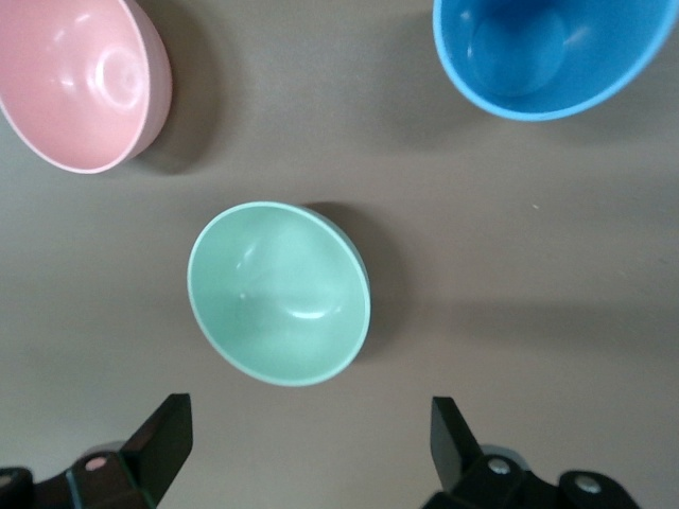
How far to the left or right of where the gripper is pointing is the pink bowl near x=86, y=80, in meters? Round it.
left: 0.19
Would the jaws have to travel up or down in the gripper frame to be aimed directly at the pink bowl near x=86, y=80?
up
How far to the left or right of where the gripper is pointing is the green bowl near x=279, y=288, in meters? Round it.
left: 0.04
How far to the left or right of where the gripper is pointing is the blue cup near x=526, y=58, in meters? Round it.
right: 0.12
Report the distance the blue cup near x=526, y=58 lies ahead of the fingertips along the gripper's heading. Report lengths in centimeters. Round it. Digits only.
10
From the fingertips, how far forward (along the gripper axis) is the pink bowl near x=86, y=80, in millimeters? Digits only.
179
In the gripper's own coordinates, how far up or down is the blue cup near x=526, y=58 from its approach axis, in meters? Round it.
up: 0.17
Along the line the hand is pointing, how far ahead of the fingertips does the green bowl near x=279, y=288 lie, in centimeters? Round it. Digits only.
18
